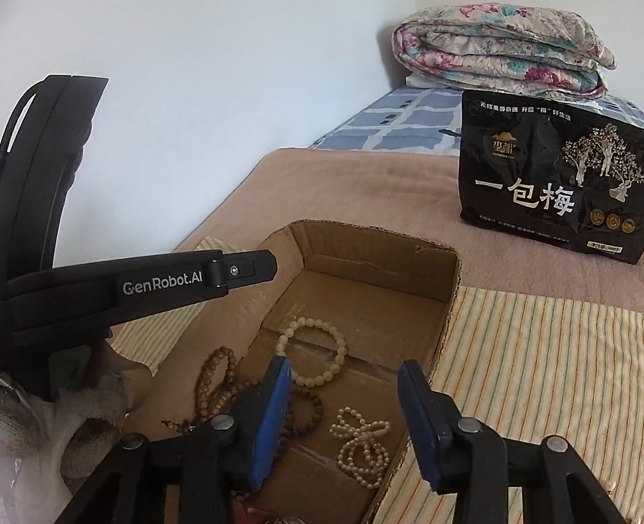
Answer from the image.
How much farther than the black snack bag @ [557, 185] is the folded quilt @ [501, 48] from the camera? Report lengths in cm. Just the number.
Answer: 42.6
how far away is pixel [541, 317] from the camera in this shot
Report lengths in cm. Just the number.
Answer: 21.1
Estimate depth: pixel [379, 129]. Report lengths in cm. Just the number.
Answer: 65.5
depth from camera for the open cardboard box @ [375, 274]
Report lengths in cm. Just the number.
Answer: 27.5
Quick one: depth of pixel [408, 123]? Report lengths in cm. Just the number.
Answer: 64.5
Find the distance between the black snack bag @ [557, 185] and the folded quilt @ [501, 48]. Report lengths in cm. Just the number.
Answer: 78.9
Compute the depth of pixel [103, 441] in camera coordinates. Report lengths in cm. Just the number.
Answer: 8.9
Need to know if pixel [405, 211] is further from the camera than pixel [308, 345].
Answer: Yes.
